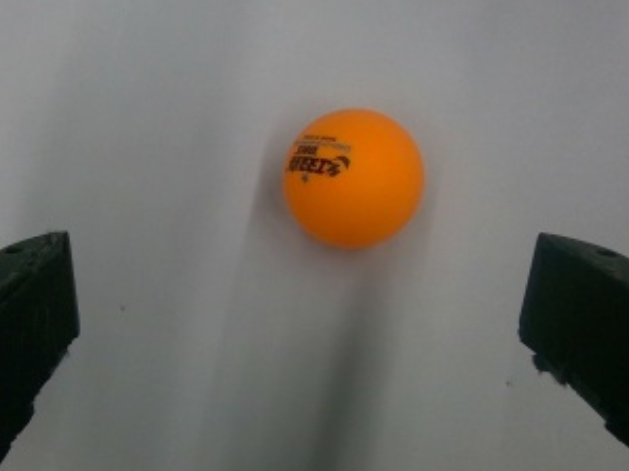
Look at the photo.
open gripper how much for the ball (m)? 0.038
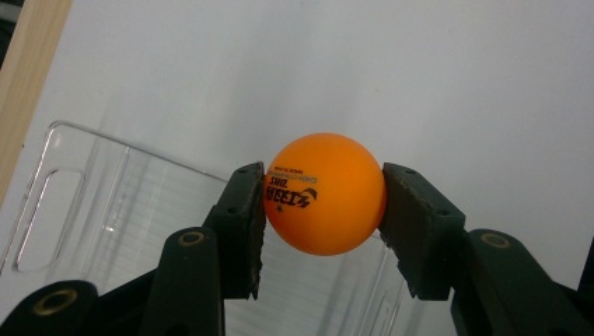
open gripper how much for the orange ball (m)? 0.034
